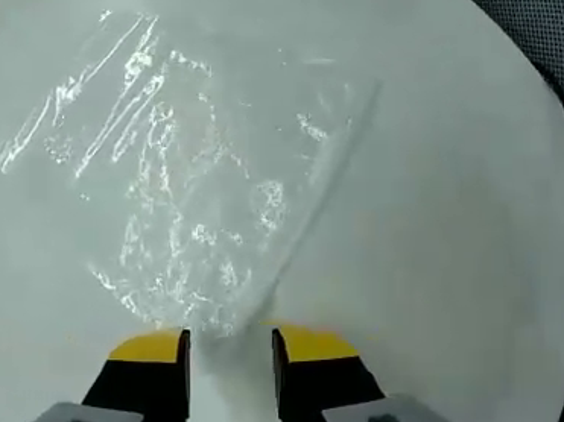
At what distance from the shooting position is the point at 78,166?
175 mm

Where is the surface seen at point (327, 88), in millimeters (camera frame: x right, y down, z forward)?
(27, -66, 168)

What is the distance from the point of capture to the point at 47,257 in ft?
0.52

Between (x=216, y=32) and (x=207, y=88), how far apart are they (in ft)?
0.17

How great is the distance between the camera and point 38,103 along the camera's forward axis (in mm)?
201

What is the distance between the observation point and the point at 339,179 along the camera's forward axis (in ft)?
0.50

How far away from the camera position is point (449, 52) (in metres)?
0.17

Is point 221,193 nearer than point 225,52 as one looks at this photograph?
Yes

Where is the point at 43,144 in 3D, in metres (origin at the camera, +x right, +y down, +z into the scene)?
(-0.175, -0.046, 0.186)

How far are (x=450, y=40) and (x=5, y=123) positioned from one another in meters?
0.37

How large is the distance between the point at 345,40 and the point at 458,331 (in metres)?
0.17

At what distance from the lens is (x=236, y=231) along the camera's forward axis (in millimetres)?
152

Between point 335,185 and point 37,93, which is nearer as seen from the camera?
point 335,185

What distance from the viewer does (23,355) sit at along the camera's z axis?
14.2 centimetres

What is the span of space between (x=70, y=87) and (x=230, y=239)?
0.604 feet

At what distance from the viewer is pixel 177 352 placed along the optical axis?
0.282ft

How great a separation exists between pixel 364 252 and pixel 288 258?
35mm

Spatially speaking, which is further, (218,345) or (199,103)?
(199,103)

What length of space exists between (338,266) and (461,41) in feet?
0.54

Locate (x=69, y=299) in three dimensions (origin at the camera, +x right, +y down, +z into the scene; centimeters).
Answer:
(-11.9, 5.5, 15.0)

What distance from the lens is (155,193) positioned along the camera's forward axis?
0.16 metres

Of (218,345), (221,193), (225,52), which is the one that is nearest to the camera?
(218,345)

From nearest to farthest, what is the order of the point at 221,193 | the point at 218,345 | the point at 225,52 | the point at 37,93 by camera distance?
the point at 218,345, the point at 221,193, the point at 225,52, the point at 37,93
